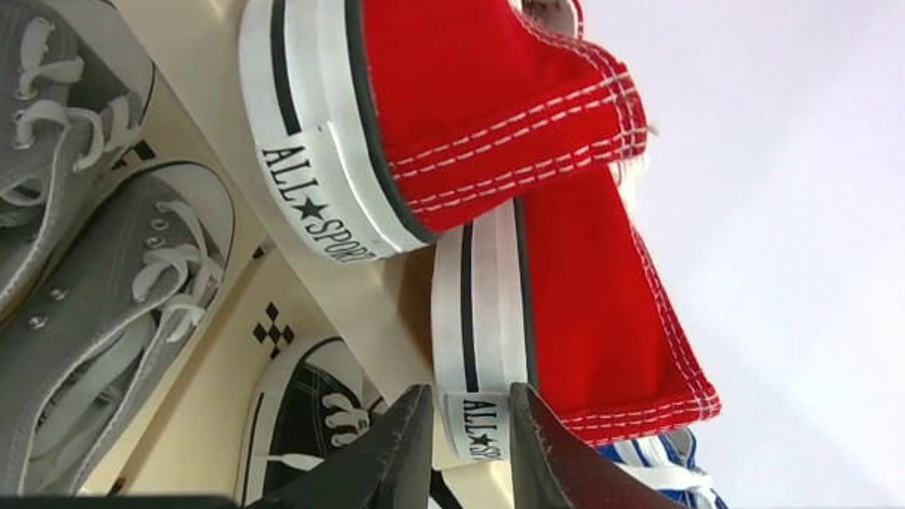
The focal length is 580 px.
Question: Would the claim 'the blue shoe seen at (x=661, y=461) sits to the left of the red shoe seen at (x=409, y=103) from the camera's view' be accurate?
Answer: no

Question: Suppose the image is rotated 180 degrees. Which of the blue shoe seen at (x=661, y=461) or the red shoe seen at (x=409, y=103) would end up nearer the bottom edge?
Answer: the red shoe

Question: If someone blew on the blue shoe seen at (x=661, y=461) from the side facing the middle of the photo, which way would it drift in the image, right or left?
Answer: right

Question: Cropping in from just one edge, from which edge, top or bottom, would the red shoe seen at (x=409, y=103) survive longer than the blue shoe seen at (x=661, y=461)?
Answer: bottom

